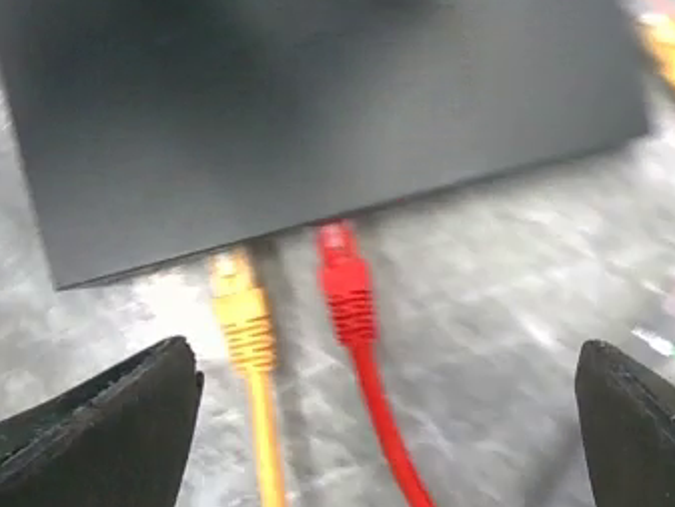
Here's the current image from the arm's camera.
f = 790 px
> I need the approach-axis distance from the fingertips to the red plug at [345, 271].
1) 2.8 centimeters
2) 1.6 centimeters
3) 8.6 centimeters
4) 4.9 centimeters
4
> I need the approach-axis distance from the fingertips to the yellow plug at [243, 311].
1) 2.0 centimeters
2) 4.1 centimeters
2
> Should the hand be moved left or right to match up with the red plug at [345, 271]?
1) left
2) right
1
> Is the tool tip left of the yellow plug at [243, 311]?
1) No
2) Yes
1
